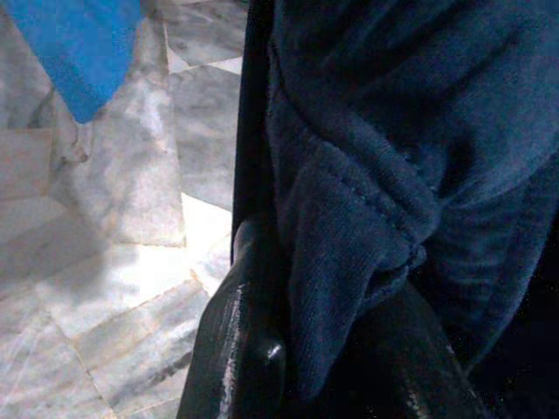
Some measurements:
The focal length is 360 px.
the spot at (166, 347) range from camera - 730 mm.
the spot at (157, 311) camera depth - 758 mm.
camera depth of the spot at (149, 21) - 1135 mm.
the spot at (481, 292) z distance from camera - 89 mm.
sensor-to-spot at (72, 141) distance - 907 mm.
